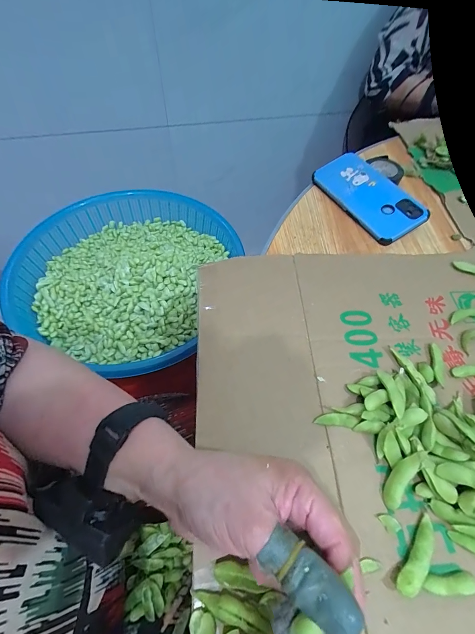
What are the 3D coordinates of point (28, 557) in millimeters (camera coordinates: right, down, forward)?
(-143, 164, 204)

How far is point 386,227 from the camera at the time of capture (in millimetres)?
393

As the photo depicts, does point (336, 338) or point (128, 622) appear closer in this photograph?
point (336, 338)

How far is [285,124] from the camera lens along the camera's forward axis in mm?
917

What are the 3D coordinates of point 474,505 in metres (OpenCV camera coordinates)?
(0.178, 0.142, 0.224)

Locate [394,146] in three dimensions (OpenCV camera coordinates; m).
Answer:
(0.276, -0.301, 0.526)

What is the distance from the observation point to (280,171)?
111.8cm

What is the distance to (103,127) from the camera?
74.7 cm

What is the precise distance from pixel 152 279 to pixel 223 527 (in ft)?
1.193

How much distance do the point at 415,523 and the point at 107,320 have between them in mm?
452

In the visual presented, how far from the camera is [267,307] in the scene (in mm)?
328

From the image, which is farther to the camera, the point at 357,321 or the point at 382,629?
the point at 357,321

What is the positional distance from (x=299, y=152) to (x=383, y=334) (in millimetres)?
934

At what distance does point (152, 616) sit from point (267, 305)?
39.2 centimetres

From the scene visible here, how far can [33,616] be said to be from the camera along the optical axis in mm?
215

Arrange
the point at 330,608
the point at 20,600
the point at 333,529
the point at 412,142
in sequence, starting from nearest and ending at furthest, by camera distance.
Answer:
the point at 330,608 < the point at 333,529 < the point at 20,600 < the point at 412,142

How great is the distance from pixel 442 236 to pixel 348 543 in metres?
0.404

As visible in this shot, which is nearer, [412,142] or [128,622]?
[128,622]

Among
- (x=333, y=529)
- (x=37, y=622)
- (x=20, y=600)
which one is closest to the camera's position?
(x=333, y=529)

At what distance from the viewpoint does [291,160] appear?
107.4 centimetres

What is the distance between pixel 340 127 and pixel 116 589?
122.8 centimetres

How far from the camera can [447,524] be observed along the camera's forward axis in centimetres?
23.1

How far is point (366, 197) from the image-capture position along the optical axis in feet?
1.380
